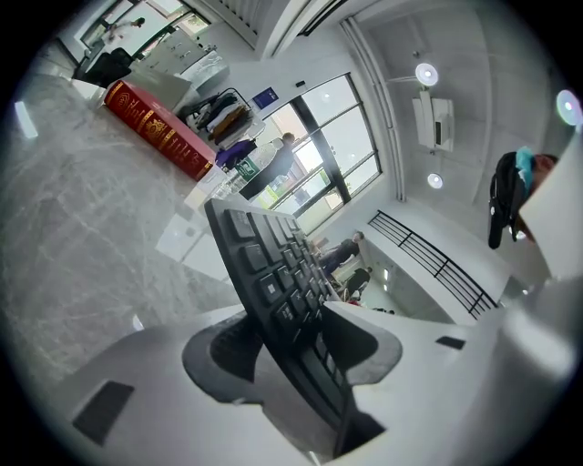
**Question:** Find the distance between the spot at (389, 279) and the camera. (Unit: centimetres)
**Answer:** Roughly 422.5 cm

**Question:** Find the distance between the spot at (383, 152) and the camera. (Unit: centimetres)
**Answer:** Roughly 313.2 cm

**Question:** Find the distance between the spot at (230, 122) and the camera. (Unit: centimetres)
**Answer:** Roughly 165.5 cm

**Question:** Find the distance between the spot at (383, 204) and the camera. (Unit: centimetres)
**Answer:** Roughly 426.3 cm

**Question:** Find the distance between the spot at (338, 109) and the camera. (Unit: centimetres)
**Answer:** Roughly 240.6 cm

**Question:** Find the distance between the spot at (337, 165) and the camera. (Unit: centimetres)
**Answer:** Roughly 331.4 cm

